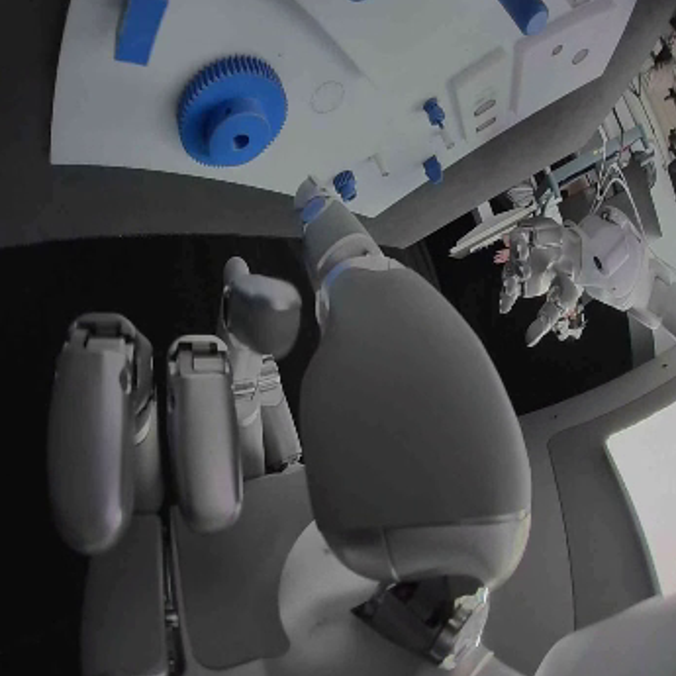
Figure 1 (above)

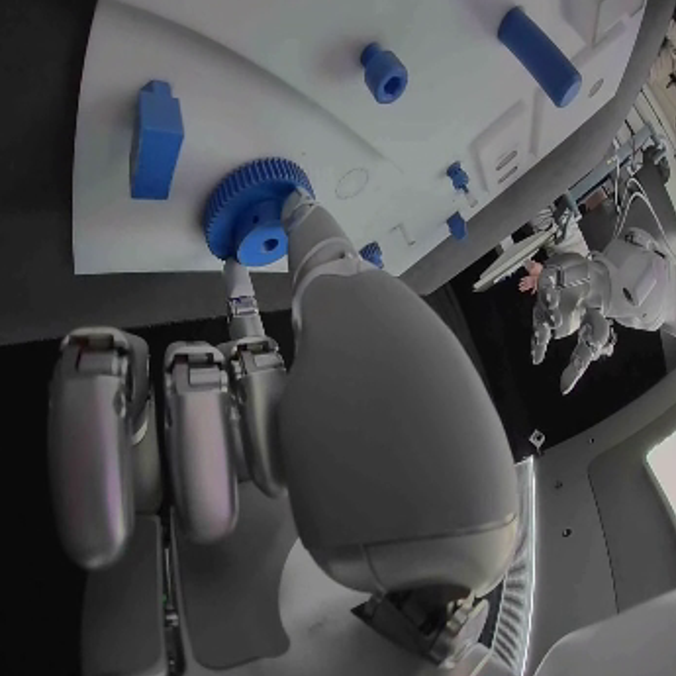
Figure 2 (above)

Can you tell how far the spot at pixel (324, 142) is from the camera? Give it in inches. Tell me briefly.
4 inches, roughly.

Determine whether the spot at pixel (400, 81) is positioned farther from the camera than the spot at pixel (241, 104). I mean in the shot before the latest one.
yep

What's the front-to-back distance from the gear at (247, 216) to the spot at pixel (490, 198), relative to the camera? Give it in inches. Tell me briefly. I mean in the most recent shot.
Around 7 inches, I think.

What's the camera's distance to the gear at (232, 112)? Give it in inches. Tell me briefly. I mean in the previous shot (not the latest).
4 inches.

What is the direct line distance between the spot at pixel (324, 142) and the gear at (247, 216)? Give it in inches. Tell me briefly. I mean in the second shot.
The distance is about 2 inches.

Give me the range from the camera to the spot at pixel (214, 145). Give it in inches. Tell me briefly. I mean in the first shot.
Looks like 4 inches.

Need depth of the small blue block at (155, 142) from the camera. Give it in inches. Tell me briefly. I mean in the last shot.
Its depth is about 2 inches.

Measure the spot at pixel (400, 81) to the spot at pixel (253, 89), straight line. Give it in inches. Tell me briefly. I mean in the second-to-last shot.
Around 4 inches, point to point.

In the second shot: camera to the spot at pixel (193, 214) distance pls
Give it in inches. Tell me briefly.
Close to 4 inches.

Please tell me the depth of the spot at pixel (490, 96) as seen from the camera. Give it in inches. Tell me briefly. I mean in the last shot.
5 inches from the camera.

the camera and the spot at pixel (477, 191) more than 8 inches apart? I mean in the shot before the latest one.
yep

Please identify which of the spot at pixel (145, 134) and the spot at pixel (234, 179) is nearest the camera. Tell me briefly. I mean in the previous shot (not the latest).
the spot at pixel (145, 134)

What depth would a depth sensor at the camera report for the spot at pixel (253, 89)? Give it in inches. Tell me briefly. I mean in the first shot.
4 inches.

